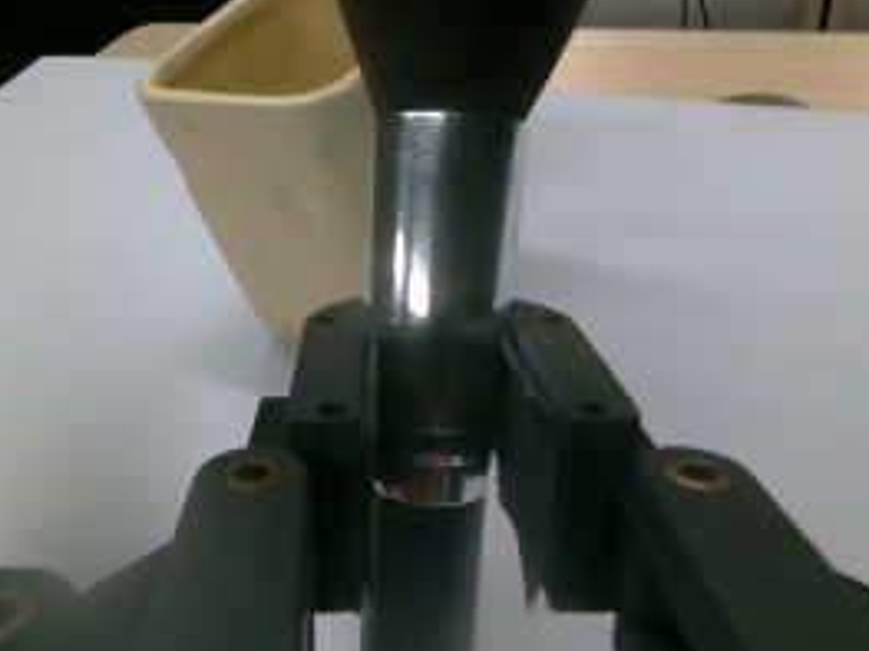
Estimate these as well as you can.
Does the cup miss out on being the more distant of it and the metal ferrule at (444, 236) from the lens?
no
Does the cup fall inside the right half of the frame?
no
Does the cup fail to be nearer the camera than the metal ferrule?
yes
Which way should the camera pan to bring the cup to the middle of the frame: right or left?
left
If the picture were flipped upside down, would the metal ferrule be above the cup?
yes
